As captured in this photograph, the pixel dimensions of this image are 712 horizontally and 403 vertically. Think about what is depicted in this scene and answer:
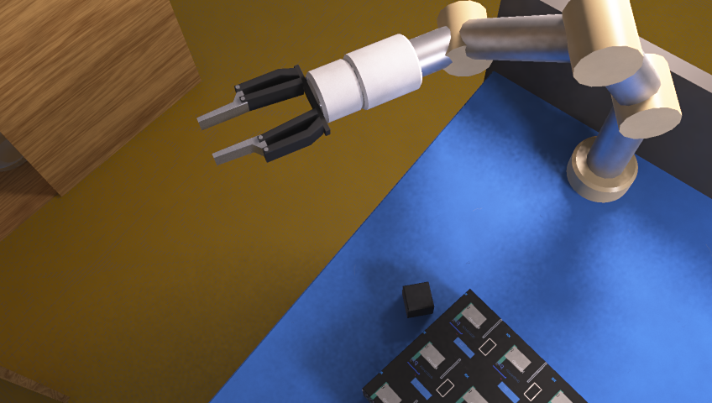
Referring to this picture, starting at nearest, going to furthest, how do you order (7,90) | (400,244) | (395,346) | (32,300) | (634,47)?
(634,47) < (395,346) < (400,244) < (7,90) < (32,300)

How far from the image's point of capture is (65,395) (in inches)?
54.69

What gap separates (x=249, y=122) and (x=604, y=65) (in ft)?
3.853

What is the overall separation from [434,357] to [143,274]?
95.8cm

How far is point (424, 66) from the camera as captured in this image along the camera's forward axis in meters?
0.779

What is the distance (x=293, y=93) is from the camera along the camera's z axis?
30.71 inches

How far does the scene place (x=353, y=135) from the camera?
5.413 feet

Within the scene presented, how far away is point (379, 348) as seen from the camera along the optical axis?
2.535ft

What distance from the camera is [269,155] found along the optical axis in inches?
29.41

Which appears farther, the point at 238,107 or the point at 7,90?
the point at 7,90

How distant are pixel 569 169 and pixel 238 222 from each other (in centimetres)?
89.5

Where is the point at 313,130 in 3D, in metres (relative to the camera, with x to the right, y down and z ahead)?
(-0.045, -0.076, 0.749)

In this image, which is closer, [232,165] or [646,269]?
[646,269]

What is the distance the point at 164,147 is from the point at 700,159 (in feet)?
3.960

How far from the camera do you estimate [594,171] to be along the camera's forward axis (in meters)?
0.814

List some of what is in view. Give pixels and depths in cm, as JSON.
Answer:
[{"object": "cube", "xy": [417, 300], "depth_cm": 76.4}]

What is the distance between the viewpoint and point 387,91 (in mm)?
767

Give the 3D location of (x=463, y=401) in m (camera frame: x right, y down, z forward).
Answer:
(0.109, 0.201, 0.706)
